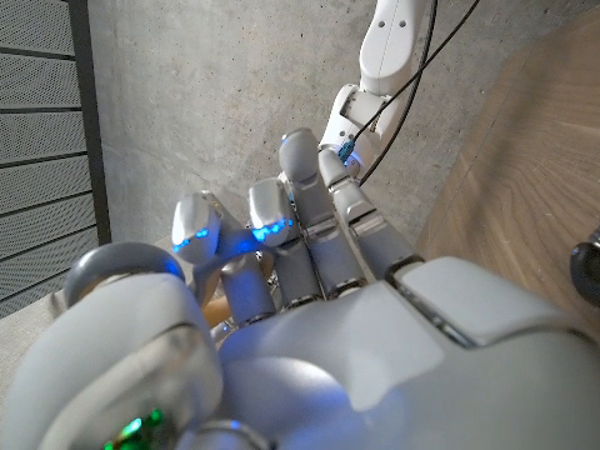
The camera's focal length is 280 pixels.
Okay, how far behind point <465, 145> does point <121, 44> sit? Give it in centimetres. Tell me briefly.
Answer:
33.5 cm, approximately.
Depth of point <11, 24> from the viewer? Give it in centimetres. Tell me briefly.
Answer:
Roughly 91.9 cm from the viewpoint.
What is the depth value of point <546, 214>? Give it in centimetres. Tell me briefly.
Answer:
Close to 25.7 cm.
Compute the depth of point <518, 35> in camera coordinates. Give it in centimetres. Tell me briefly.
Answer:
Point <518, 35> sits about 70.7 cm away.
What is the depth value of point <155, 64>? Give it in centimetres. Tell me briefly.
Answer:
Close to 107.9 cm.
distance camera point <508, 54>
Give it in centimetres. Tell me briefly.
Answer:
Approximately 72.4 cm.
